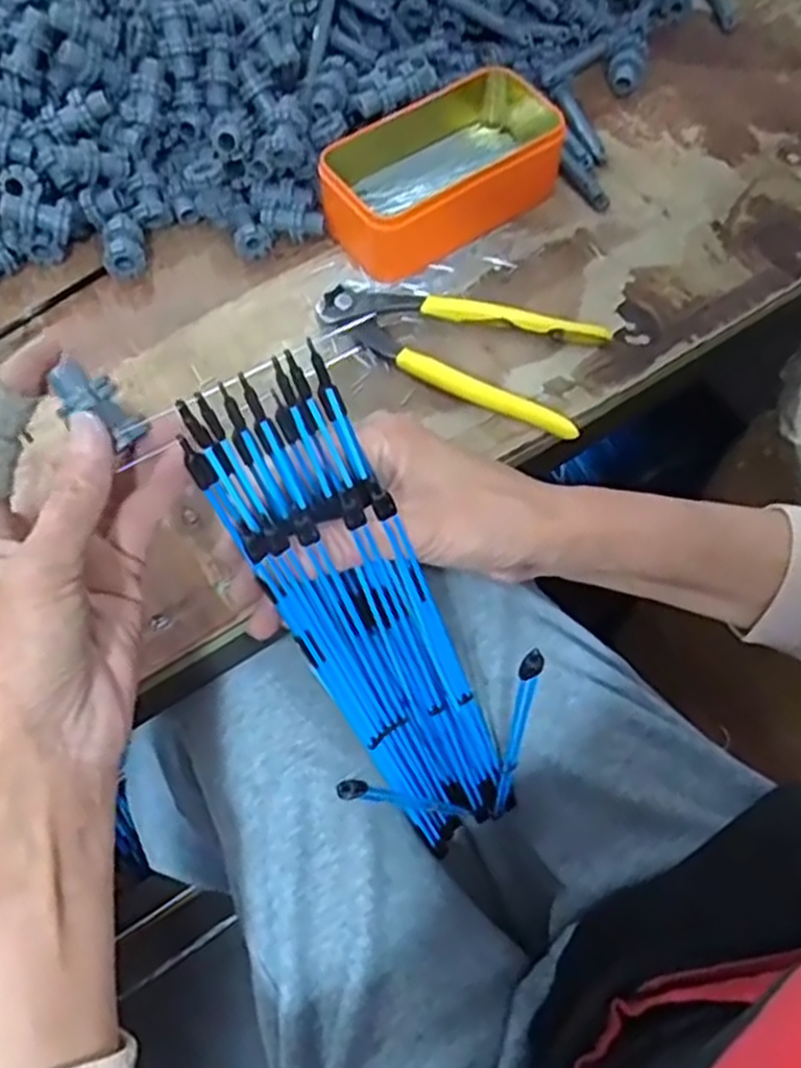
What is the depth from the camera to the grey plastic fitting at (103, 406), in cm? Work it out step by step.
Edges: (48, 375), (144, 436)
Actual size across the line of sight ≈ 4.2 cm
Size in the image = √((144 − 48)² + (436 − 375)²) = 114 px
Focal length ≈ 830 px
Distance = focal length × actual size ÷ size in the image = 830 × 4.2 ÷ 114 = 30.6 cm
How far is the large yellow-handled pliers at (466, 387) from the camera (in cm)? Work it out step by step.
Edges: (317, 306), (610, 339)
Actual size across the line of sight ≈ 16.8 cm
Size in the image = √((610 − 317)² + (339 − 306)²) = 295 px
Distance = focal length × actual size ÷ size in the image = 830 × 16.8 ÷ 295 = 47.3 cm
